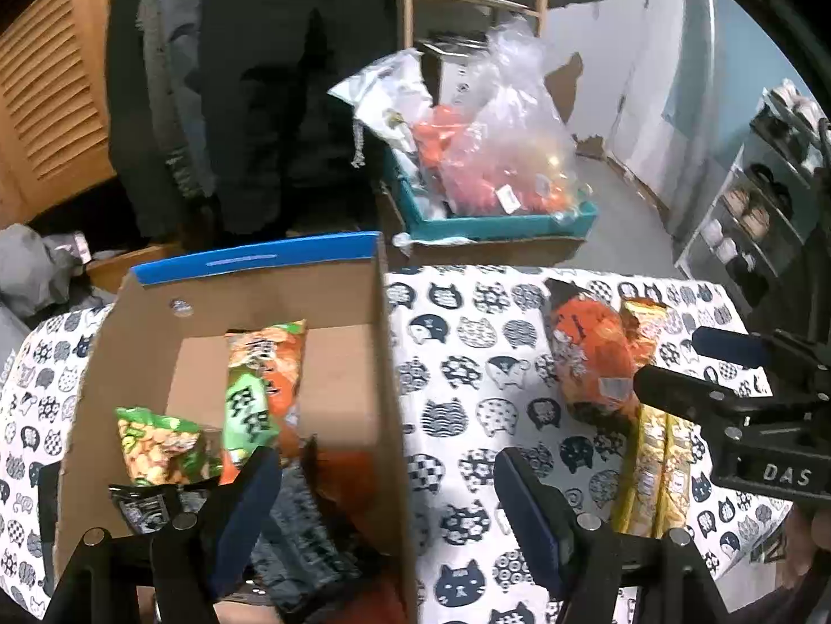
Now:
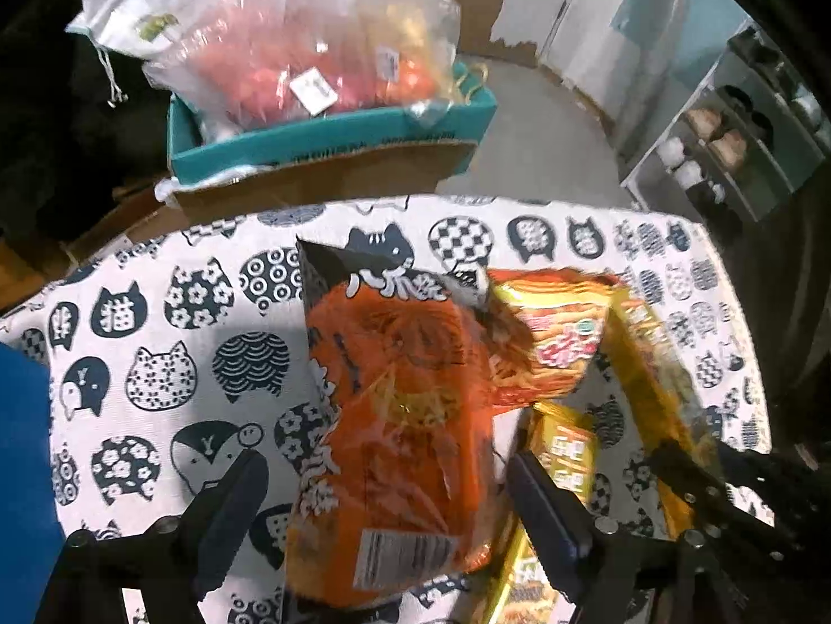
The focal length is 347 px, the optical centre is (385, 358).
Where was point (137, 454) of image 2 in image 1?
[468, 366]
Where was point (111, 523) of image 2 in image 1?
[455, 399]
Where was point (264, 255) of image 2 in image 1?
[521, 286]
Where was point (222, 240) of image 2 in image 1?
[500, 274]
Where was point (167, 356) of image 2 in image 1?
[478, 323]
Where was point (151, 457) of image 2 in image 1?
[476, 368]
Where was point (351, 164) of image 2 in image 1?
[517, 247]
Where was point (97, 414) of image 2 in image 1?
[443, 343]
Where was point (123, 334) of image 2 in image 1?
[451, 308]
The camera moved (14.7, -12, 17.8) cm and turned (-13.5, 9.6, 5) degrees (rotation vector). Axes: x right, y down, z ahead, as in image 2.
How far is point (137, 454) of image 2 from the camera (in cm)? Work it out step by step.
In image 1: (468, 366)
Lens distortion: too large to triangulate
Depth: about 13.8 cm
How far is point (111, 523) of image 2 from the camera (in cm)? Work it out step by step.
In image 1: (455, 399)
Lens distortion: too large to triangulate
Depth: about 11.9 cm
